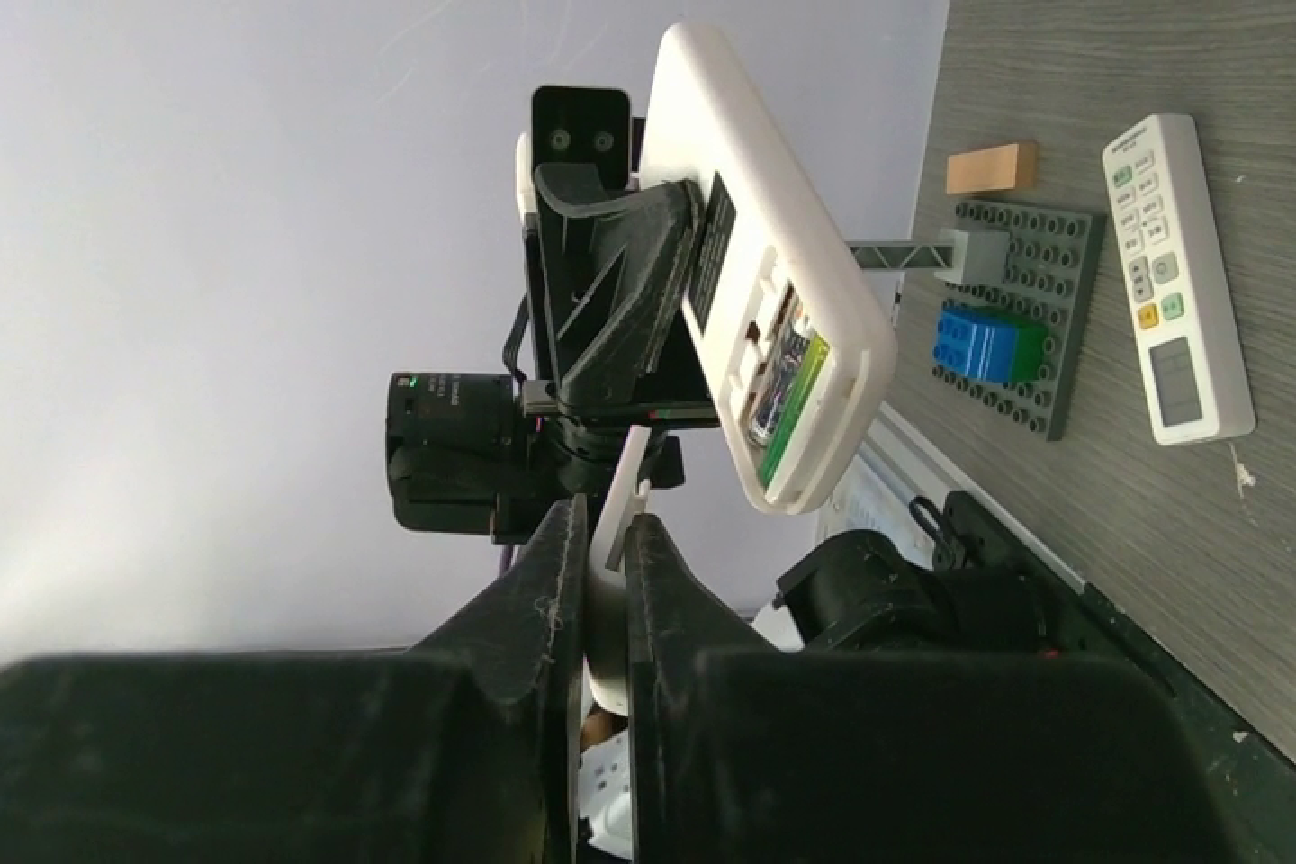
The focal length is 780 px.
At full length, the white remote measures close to 149 mm.
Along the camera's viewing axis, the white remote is 352 mm out.
